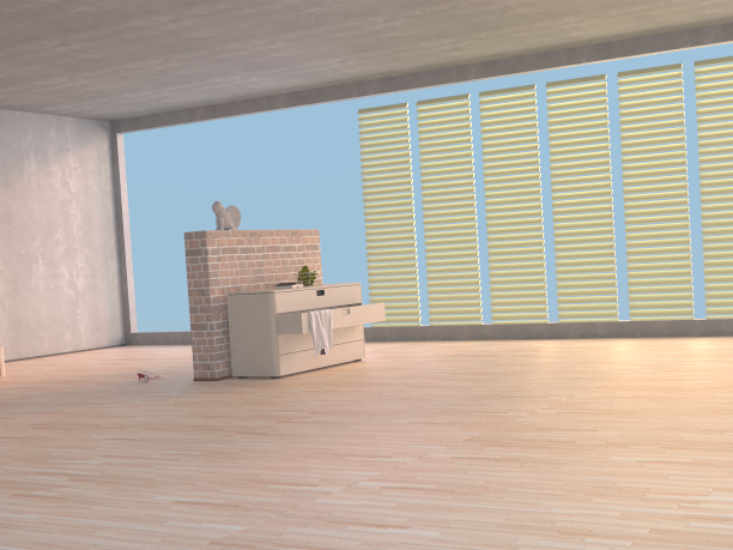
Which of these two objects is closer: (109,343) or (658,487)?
(658,487)

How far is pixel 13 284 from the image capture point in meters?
10.6

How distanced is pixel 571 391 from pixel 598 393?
0.64 ft

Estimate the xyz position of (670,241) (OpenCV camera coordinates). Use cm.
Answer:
(250, -28, 869)

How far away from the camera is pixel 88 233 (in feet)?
37.6

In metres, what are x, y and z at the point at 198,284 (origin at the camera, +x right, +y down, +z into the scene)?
(-1.18, 0.07, 7.53)

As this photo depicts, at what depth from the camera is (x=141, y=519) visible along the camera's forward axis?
3.40m

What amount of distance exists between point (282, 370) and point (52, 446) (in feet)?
8.28

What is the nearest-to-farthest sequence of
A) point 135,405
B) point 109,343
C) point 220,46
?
point 135,405, point 220,46, point 109,343

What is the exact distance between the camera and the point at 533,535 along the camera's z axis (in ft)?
9.49

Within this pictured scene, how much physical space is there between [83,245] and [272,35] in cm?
444

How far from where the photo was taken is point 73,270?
11.3m

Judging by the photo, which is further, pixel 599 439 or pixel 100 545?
pixel 599 439

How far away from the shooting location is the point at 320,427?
507 cm

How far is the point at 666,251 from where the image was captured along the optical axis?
8.70 m

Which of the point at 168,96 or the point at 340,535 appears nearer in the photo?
the point at 340,535

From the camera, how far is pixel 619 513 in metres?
3.06

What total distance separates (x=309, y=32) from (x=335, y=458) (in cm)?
442

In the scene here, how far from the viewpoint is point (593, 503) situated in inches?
126

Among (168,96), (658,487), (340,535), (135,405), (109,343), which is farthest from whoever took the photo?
(109,343)

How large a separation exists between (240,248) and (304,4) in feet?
6.01

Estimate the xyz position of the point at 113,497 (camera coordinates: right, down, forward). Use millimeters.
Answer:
(-894, 788, 3763)

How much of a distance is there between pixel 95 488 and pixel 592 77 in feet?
20.7
